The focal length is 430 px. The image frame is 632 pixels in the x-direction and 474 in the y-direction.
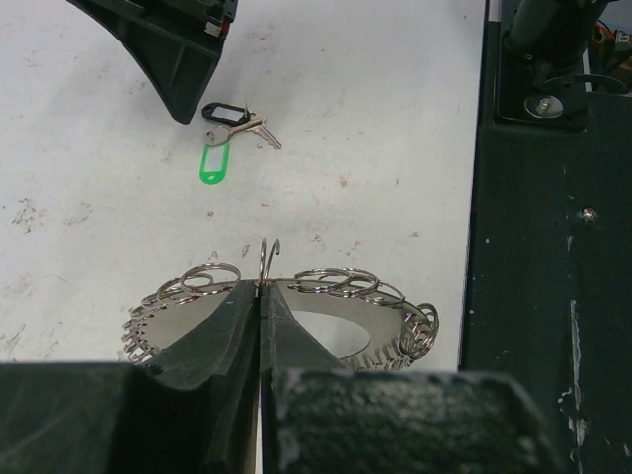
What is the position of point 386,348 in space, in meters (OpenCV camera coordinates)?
(0.043, 0.069, 0.269)

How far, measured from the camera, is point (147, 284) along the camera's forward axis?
0.303m

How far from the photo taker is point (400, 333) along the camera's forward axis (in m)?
0.271

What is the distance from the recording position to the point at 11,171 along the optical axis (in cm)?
36.0

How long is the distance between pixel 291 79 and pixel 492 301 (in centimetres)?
26.7

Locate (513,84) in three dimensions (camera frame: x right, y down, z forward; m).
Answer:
(0.173, -0.135, 0.395)

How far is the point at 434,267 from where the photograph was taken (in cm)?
31.1

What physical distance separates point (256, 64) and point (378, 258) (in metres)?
0.242

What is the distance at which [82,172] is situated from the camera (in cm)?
35.8

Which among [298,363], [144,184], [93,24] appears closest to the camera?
[298,363]

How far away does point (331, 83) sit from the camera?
0.408 metres

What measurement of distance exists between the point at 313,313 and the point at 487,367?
11.3cm

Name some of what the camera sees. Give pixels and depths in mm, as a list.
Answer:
- keys (233, 129): 379 mm
- black base plate (570, 296): 297 mm

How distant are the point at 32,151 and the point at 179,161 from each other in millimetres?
146

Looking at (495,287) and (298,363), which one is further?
(495,287)

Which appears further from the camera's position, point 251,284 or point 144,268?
point 144,268

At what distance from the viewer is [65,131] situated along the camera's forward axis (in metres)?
0.384

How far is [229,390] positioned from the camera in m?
0.075
